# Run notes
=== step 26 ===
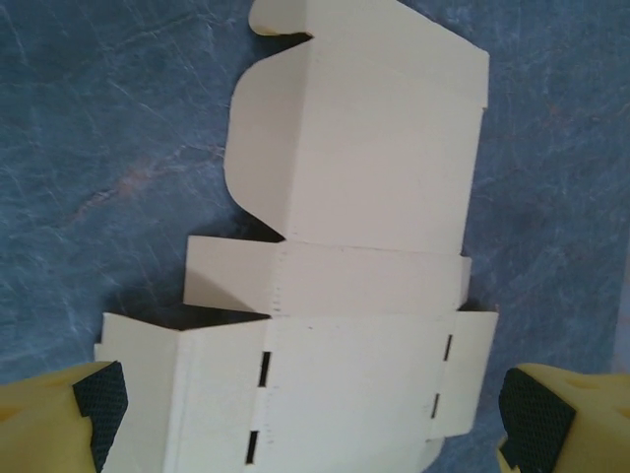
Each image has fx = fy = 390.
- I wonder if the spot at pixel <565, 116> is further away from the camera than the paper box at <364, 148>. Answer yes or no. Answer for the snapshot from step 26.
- Yes
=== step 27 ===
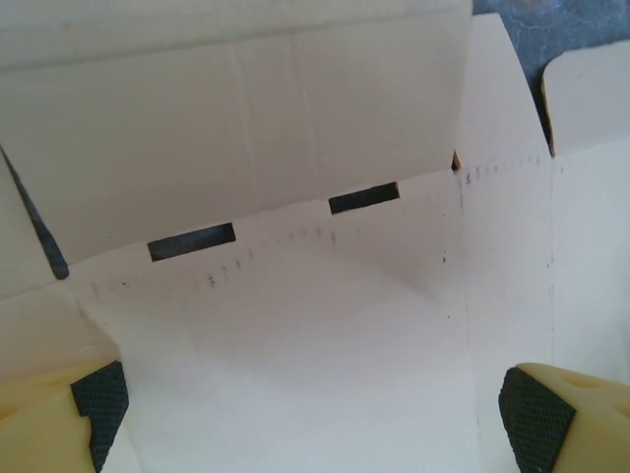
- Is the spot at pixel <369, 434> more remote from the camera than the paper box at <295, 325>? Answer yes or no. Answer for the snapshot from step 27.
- Yes
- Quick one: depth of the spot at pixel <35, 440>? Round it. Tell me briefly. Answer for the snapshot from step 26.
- 7 cm.
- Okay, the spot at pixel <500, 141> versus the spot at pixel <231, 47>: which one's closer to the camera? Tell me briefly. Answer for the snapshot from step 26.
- The spot at pixel <231, 47>, it seems.
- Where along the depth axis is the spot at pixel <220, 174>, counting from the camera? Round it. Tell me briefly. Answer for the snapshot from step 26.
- It's 20 cm away.
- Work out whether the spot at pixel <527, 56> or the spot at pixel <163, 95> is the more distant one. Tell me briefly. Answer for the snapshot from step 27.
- The spot at pixel <527, 56> is further away.
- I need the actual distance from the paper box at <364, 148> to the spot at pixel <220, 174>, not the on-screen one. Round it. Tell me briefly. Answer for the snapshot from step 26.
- ~8 cm
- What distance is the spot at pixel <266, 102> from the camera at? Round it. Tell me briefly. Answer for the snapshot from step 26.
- 20 cm, roughly.
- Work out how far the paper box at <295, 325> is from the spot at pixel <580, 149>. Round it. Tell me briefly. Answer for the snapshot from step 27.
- I'd say 13 cm.
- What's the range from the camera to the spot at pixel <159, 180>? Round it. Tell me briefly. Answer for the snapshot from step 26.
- Maybe 19 cm.
